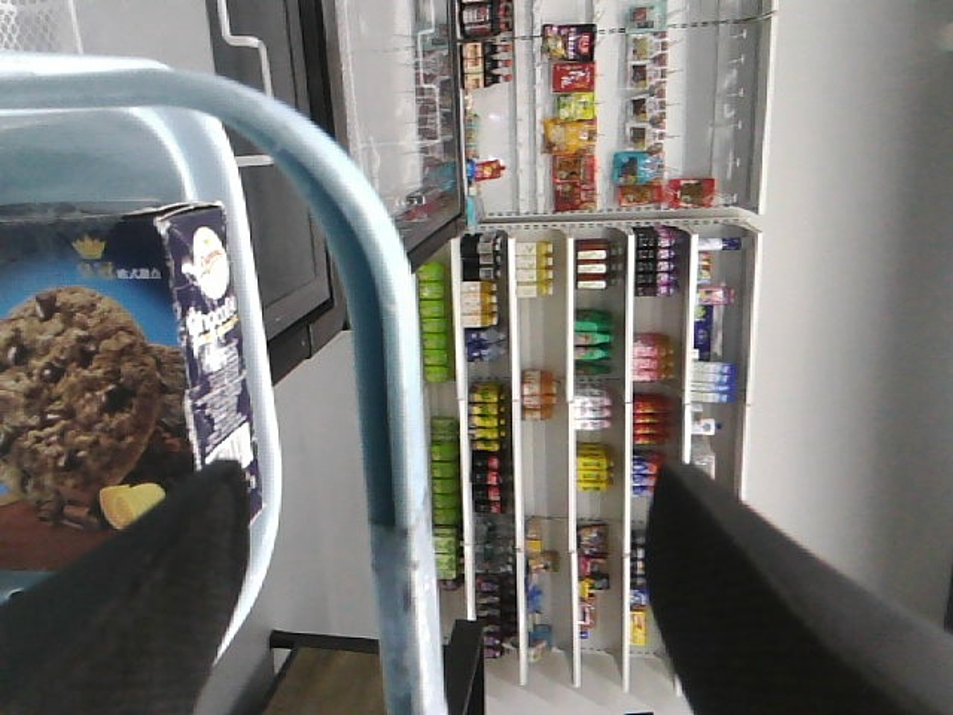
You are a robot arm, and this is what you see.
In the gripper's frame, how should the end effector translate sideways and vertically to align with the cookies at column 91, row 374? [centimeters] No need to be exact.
12 cm to the left and 3 cm down
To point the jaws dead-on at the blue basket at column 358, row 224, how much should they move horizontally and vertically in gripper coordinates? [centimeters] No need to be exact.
2 cm to the left and 4 cm up
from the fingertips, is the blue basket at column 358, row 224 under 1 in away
nope
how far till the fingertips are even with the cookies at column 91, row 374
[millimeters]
121 mm
